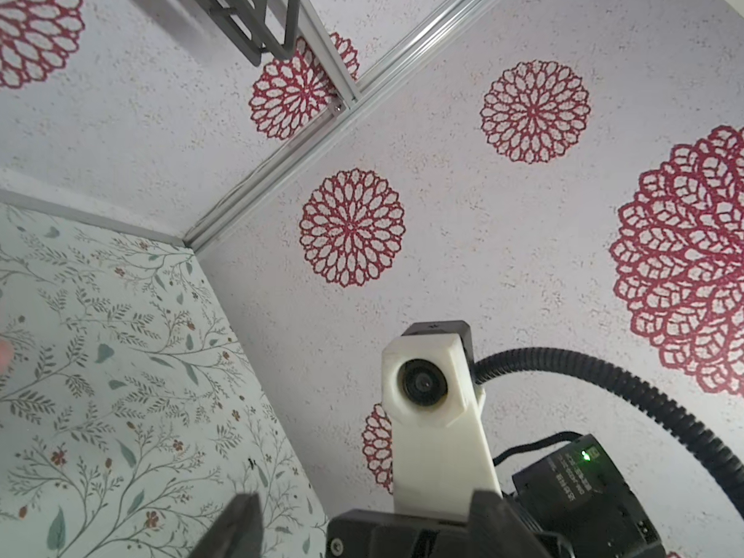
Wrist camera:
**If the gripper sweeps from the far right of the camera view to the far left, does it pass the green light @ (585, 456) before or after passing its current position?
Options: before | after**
before

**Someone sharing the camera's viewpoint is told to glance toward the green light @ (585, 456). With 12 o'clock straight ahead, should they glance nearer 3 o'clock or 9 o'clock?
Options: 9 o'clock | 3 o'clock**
3 o'clock

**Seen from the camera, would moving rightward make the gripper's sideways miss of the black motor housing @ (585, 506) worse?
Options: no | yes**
no

